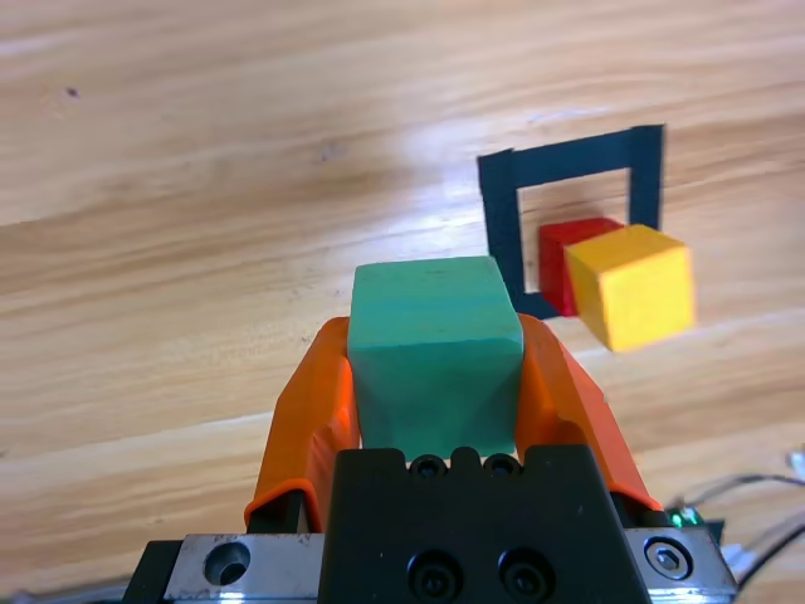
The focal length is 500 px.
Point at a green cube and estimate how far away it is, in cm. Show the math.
Position in the image: (435, 346)
Opposite edges: (351, 364), (522, 353)
Apparent size = √((522 − 351)² + (364 − 353)²) = 171 px
Real size ≈ 3.9 cm
Distance = focal length × real size / apparent size = 500 × 3.9 / 171 = 11.4 cm
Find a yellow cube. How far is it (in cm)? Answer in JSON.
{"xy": [633, 286], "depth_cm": 20.7}
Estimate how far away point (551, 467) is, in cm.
7.6
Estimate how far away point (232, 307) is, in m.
0.280
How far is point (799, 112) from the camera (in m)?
0.265
